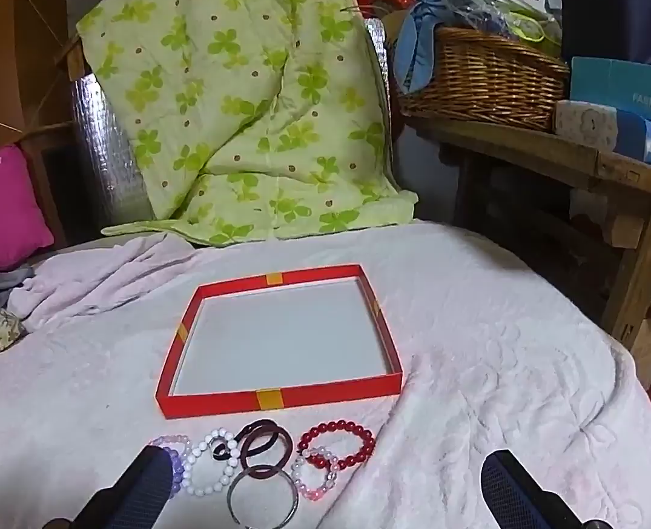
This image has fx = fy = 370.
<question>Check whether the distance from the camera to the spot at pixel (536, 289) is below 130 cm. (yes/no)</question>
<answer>yes</answer>
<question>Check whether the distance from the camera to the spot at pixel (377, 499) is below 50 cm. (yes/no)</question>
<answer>yes</answer>
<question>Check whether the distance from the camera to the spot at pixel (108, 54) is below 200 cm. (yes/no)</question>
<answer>yes</answer>
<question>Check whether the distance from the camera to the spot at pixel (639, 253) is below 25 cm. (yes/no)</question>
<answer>no</answer>
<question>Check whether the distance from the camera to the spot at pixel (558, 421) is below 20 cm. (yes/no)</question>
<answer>no</answer>
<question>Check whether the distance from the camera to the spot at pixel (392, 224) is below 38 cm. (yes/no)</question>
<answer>no</answer>
